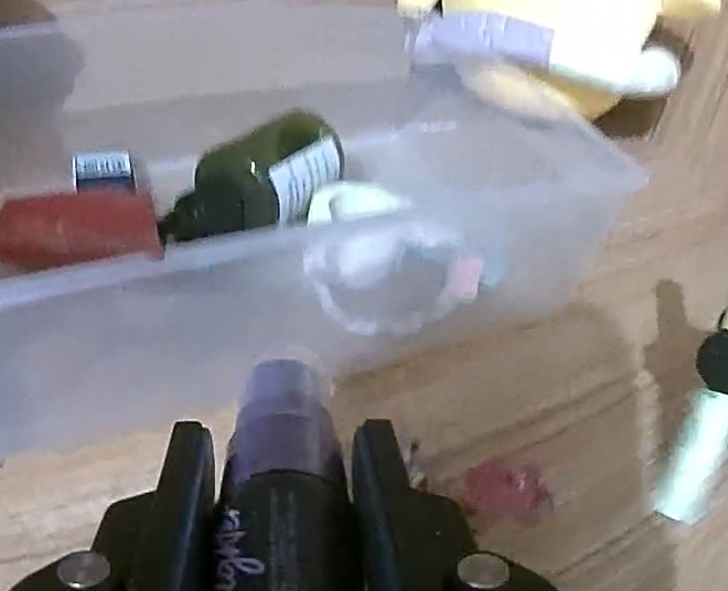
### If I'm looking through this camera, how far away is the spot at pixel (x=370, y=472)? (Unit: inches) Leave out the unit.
4

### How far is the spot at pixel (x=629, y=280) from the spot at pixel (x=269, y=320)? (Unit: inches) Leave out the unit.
8

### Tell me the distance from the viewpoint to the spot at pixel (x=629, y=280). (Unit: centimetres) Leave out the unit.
32

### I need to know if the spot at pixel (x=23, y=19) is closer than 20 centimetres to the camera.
no

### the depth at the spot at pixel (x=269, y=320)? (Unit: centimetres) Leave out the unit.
19

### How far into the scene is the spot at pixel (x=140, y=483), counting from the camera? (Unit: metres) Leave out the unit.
0.19

